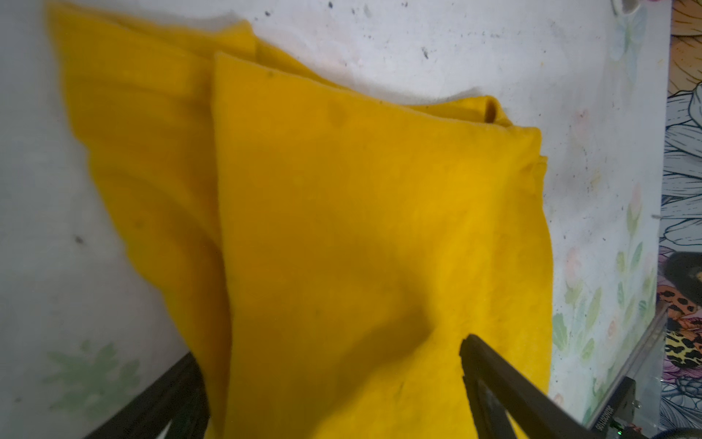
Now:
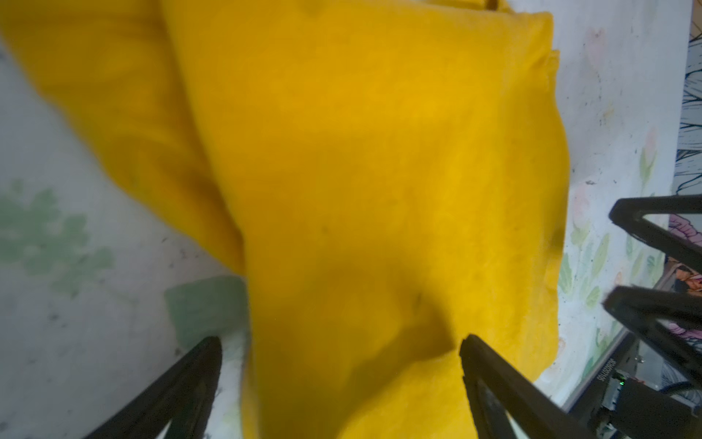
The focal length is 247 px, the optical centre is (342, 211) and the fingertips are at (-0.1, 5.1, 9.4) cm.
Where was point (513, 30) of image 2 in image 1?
[506, 141]
